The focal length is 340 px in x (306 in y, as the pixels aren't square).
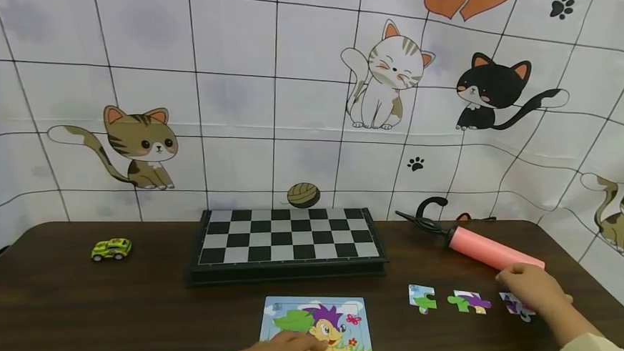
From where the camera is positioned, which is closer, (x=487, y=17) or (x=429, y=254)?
(x=487, y=17)

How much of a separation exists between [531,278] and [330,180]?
0.364 metres

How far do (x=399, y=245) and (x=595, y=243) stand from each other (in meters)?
0.362

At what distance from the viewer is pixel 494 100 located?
56.0cm

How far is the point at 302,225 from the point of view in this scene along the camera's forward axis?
63.8cm

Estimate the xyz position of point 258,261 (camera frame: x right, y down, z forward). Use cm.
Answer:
(-8.0, 14.6, 55.5)

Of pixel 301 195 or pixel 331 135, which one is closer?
pixel 331 135

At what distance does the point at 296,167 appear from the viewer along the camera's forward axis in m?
0.636

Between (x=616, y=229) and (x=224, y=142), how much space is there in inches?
27.46

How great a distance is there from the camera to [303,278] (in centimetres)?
55.9

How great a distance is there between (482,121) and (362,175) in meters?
0.250

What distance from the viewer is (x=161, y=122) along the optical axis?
57.3cm

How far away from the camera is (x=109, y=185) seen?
0.629 m

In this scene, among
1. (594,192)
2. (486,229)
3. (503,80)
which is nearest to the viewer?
(503,80)

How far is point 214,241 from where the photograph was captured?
1.937 feet

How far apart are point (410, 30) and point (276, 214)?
0.427m

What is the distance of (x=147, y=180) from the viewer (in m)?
0.635

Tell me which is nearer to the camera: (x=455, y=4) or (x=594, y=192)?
(x=455, y=4)

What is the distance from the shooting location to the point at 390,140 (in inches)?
24.29

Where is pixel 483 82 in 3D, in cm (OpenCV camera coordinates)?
(29.0, -17.4, 54.8)

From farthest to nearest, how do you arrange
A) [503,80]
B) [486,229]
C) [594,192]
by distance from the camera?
[486,229] → [594,192] → [503,80]

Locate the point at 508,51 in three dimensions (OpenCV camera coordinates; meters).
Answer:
(0.304, -0.212, 0.494)

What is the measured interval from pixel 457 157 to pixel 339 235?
0.284 metres
